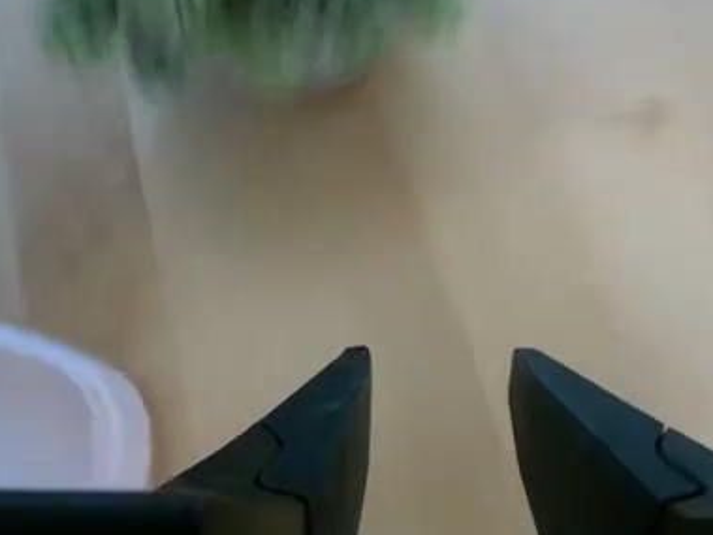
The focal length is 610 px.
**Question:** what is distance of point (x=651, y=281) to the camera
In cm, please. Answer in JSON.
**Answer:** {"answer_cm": 18.8}

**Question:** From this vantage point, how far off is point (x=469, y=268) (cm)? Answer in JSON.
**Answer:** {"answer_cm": 19.8}

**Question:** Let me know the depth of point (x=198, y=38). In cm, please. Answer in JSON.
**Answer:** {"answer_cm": 16.0}

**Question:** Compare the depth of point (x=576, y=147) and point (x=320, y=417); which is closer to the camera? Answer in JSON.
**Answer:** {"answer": "point (x=320, y=417)"}

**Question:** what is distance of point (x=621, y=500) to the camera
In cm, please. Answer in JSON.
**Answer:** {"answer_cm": 6.3}

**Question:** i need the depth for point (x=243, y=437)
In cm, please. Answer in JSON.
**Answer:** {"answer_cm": 7.1}

